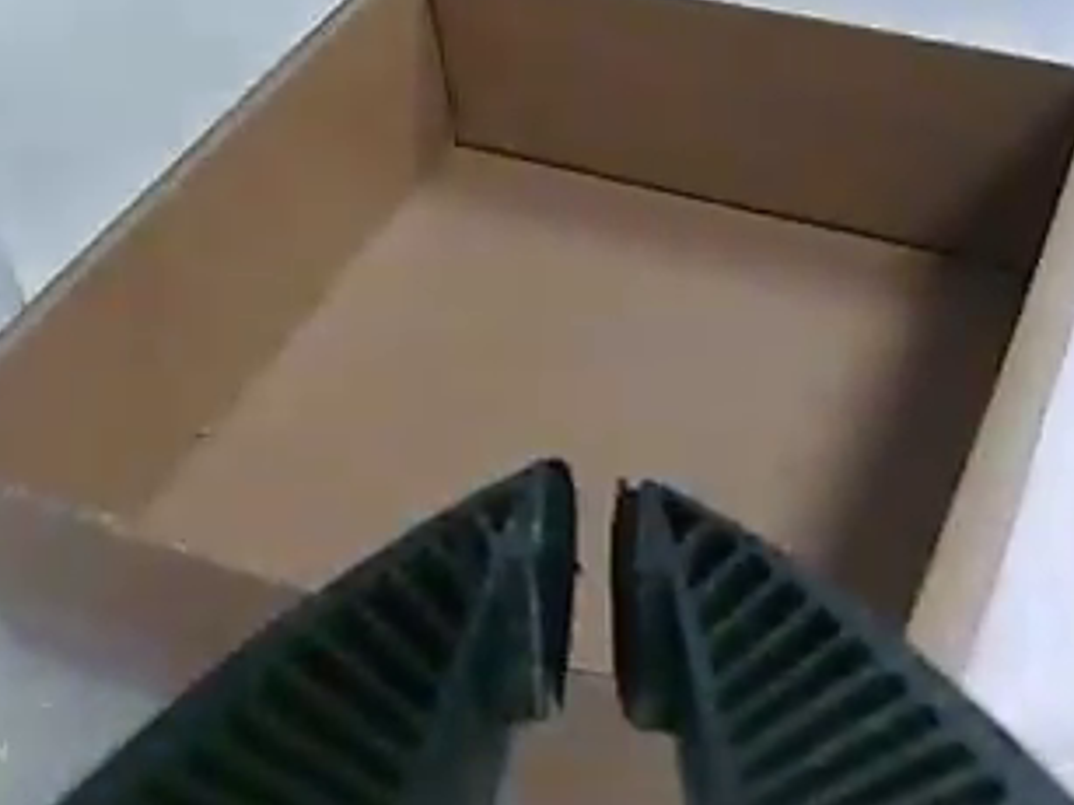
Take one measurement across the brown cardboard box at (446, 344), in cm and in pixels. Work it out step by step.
Real span ≈ 15.3 cm
Opposite edges: (58, 283), (1033, 437)
Apparent span = √((1033 − 58)² + (437 − 283)²) = 987 px
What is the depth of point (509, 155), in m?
0.35
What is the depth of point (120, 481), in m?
0.27
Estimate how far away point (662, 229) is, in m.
0.33
